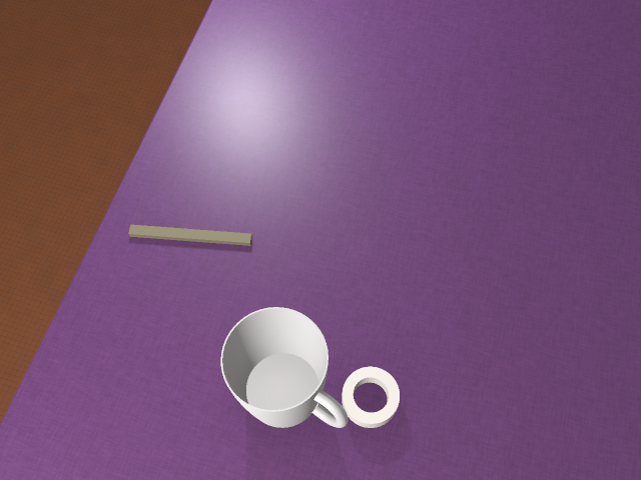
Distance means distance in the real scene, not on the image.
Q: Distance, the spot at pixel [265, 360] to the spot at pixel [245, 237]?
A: about 13 cm
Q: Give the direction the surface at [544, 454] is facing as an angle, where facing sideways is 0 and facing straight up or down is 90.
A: about 90°
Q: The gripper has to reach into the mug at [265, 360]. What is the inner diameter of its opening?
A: about 8 cm
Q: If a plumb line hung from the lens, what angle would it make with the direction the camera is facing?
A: about 26°
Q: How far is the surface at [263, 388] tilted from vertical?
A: about 90°
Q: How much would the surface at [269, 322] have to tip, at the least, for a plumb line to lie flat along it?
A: about 3°
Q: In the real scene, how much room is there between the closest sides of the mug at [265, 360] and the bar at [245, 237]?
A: about 12 cm
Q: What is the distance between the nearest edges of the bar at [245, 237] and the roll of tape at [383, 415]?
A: about 17 cm
